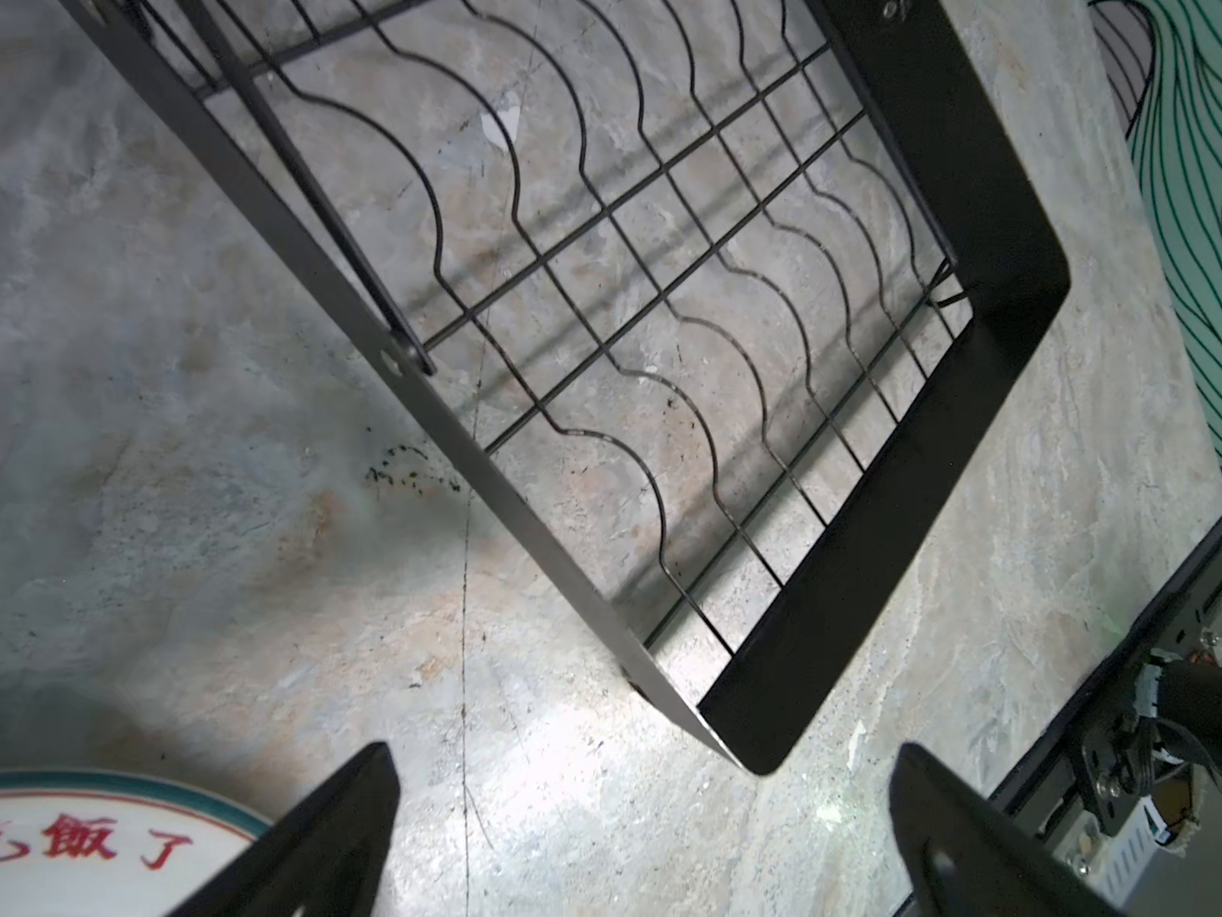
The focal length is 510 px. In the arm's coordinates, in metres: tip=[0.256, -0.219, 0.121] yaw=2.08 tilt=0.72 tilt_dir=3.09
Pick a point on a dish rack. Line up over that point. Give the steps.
Dish rack: at (676, 243)
Going straight down, the gripper lands at: (522, 647)
Offset right in the image: about 0.061 m
Offset up in the image: about 0.158 m
Image right, in the arm's axes = (cos(yaw), sin(yaw)) = (cos(2.08), sin(2.08)) = (-0.487, 0.873)
Image up, in the arm's axes = (-sin(yaw), cos(yaw)) = (-0.873, -0.487)
Move = offset right * image right + offset up * image up = 0.061 * (-0.487, 0.873) + 0.158 * (-0.873, -0.487) = (-0.168, -0.024) m
Target = tip + move = (0.256, -0.219) + (-0.168, -0.024) = (0.088, -0.243) m
Length of the move = sqrt((-0.168)^2 + (-0.024)^2) = 0.170 m
Lined up to begin with (within 0.02 m)? 0.170 >= 0.02, so no
